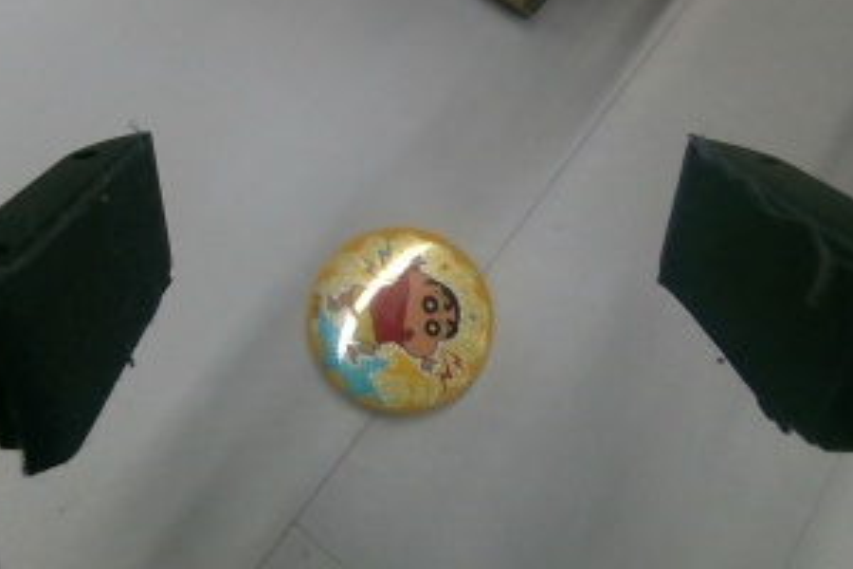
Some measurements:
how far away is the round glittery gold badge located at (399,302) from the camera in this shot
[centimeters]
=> 14.5
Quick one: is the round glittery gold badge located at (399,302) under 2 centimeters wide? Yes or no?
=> No.
